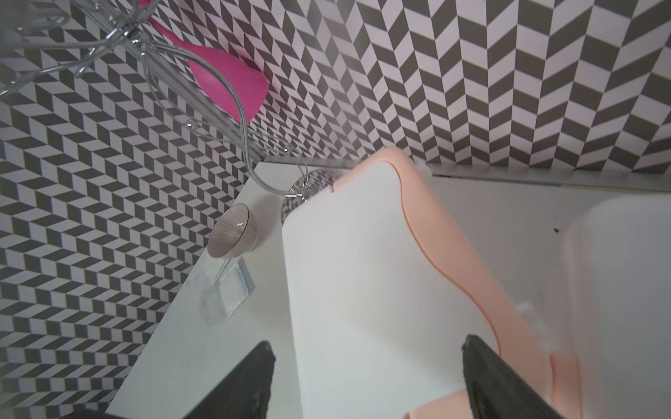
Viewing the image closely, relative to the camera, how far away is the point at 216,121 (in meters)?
0.60

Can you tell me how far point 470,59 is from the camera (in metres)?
0.25

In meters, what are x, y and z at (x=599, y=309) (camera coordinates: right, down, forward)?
(0.111, 0.037, 0.104)

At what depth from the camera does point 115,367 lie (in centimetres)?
53.2

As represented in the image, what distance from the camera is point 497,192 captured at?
1.085ft

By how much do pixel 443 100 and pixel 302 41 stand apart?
0.664 ft

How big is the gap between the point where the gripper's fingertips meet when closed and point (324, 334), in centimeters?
8.1

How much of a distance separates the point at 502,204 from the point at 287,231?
0.28m

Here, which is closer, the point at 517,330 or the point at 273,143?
the point at 517,330

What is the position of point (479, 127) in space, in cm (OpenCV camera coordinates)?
(17.0, -11.5, 31.2)

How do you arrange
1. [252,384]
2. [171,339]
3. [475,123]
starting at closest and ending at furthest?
[252,384] → [475,123] → [171,339]

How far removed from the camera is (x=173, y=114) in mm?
539

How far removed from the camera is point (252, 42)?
0.35 m

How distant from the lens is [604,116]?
241 mm

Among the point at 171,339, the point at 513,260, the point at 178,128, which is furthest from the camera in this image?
the point at 178,128

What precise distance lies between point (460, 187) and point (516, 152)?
0.08 metres

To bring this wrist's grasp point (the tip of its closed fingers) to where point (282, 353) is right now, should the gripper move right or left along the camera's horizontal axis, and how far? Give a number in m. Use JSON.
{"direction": "left", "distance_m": 0.104}

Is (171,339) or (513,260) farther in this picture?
(171,339)

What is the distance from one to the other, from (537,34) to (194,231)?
73.5 centimetres

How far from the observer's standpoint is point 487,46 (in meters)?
0.23

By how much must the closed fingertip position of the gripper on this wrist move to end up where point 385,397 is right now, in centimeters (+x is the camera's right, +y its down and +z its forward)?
(1.8, 4.3, 3.7)

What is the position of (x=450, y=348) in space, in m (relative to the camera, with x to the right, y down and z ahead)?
(0.054, 0.066, 0.129)

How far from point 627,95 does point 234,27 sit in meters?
0.48

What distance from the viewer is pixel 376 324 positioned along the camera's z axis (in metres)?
0.15

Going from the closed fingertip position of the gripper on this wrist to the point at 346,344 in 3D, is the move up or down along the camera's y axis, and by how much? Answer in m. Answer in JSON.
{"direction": "down", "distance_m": 0.029}

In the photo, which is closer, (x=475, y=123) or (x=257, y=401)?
(x=257, y=401)

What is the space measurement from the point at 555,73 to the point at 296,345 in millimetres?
332
